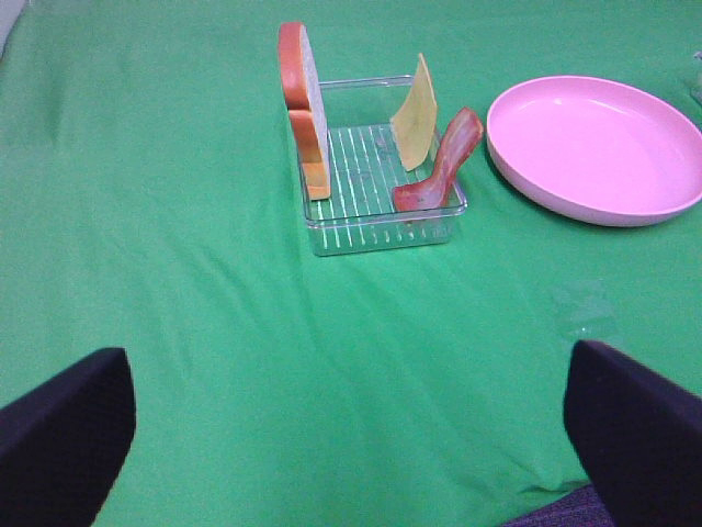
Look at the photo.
In image coordinates, the bacon lies on the following side of the gripper: right.
The bacon is placed, relative to the bread slice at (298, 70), to the right in this shot.
As seen in the photo, from the tray at (357, 220) the gripper is off to the left.
The way the bread slice must go, vertically in the frame, to land at the tray at (357, 220) is down.
Considering only the image's vertical axis, the way the bacon lies from the tray at (357, 220) is up.
